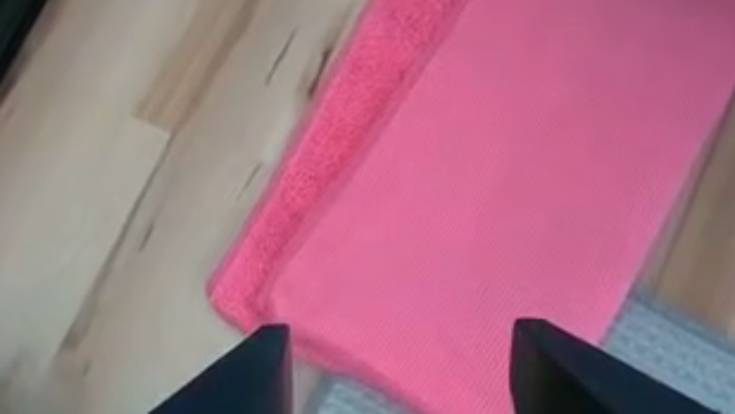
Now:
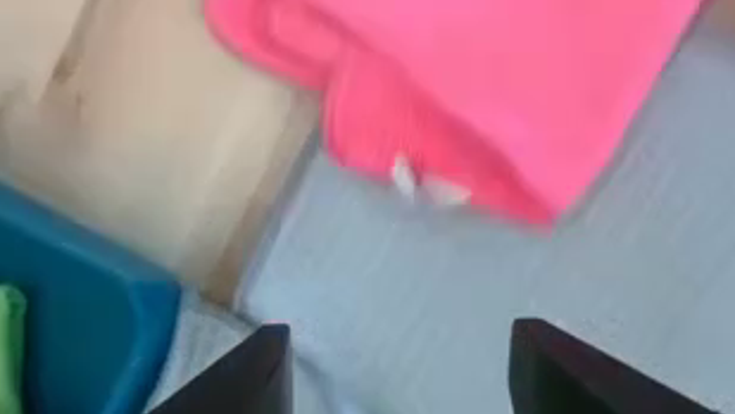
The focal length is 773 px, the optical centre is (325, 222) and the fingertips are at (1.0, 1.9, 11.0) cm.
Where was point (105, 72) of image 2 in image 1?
[111, 338]
